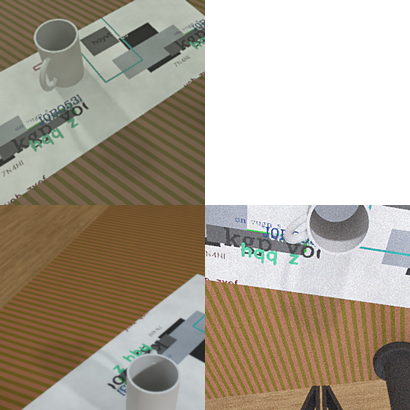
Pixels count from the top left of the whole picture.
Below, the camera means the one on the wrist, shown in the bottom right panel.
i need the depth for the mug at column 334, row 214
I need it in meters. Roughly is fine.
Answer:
~0.44 meters
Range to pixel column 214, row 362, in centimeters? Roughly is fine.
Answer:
~61 centimeters
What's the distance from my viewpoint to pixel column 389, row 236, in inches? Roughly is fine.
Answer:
~18 inches
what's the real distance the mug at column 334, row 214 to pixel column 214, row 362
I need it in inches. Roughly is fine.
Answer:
~14 inches
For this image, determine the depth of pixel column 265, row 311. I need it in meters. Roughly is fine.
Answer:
~0.54 meters
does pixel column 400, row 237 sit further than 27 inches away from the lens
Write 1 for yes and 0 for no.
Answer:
0
